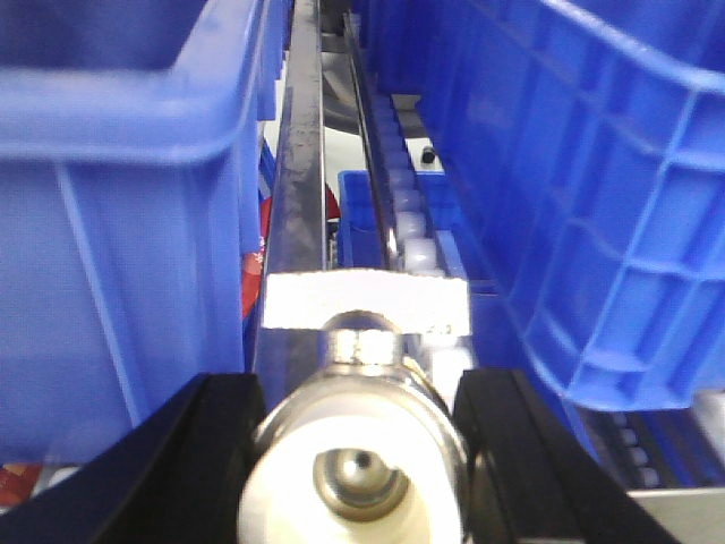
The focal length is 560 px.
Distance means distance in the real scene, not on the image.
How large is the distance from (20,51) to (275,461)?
22.68 inches

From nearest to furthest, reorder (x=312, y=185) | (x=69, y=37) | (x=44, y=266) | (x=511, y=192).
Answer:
(x=44, y=266) → (x=511, y=192) → (x=312, y=185) → (x=69, y=37)

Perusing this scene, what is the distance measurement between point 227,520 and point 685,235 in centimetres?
21.5

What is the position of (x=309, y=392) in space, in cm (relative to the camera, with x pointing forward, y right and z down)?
(9.7, -0.7, 2.5)

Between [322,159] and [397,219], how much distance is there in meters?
0.077

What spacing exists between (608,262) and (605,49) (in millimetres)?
90

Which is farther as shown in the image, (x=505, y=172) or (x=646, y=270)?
(x=505, y=172)

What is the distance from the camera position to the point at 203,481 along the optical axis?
0.080m

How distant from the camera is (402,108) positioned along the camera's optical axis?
2.150ft

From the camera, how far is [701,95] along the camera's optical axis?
19.0cm

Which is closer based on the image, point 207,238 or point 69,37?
point 207,238

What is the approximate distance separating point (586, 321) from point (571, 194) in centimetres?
6.0

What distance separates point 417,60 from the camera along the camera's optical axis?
2.059 feet

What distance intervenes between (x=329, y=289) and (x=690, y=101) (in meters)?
0.155

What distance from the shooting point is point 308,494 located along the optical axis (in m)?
0.088

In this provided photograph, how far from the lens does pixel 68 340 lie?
7.42 inches

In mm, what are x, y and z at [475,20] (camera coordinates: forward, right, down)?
(430, 97, -173)

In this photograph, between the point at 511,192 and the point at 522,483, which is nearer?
the point at 522,483

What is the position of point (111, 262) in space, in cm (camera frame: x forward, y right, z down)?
(17.1, -7.2, 0.5)

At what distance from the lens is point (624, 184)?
0.228 m

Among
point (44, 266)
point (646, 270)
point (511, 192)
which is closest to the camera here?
point (44, 266)

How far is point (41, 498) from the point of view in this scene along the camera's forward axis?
7.0 centimetres

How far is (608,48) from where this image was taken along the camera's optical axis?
0.232m
